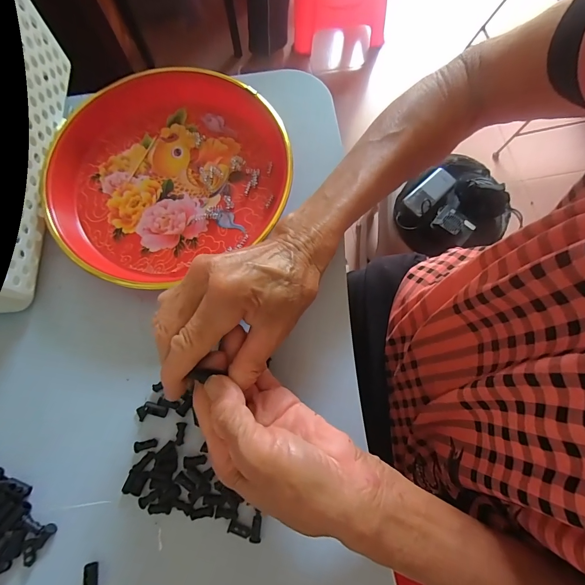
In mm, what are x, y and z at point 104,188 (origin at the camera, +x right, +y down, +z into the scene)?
(-183, -101, 321)

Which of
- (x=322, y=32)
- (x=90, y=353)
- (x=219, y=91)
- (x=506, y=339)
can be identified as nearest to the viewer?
(x=506, y=339)

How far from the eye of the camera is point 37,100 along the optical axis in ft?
0.965

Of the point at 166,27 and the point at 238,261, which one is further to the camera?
the point at 166,27

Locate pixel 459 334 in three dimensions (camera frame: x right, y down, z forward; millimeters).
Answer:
(150, 38, 297)

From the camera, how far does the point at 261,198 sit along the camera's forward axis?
0.316 metres

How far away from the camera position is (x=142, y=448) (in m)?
0.257

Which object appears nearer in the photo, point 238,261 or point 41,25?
point 238,261

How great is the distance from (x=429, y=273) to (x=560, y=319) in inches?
8.63

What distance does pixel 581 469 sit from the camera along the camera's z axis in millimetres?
175

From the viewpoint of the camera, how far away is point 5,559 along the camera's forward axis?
0.237 metres

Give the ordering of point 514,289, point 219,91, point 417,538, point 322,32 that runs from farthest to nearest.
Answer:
point 322,32
point 219,91
point 514,289
point 417,538

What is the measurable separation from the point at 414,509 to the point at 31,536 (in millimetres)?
271

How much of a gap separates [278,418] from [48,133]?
331mm

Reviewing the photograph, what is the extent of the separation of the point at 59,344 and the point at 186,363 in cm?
17.2

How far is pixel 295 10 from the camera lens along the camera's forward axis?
1254mm

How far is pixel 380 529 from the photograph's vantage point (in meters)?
0.181

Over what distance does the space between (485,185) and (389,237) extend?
0.692 ft

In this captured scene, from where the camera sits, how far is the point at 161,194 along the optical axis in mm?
320

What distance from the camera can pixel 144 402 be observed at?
0.268 metres

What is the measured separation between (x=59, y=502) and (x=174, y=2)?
1.713 metres

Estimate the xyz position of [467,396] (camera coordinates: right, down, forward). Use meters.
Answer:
(0.135, 0.080, 0.255)

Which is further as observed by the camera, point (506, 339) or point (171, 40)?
point (171, 40)
